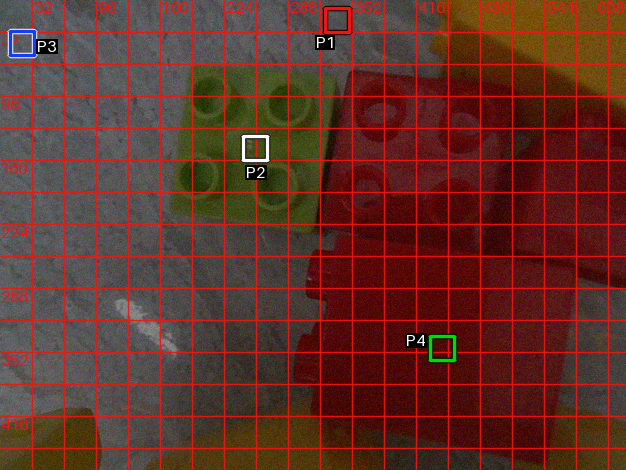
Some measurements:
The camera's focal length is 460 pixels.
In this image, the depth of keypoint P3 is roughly 12.5 centimetres.
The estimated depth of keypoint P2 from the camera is 9.2 centimetres.
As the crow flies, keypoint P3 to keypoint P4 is 13.4 centimetres.
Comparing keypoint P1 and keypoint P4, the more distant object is keypoint P1.
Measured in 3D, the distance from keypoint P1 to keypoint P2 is 4.3 centimetres.
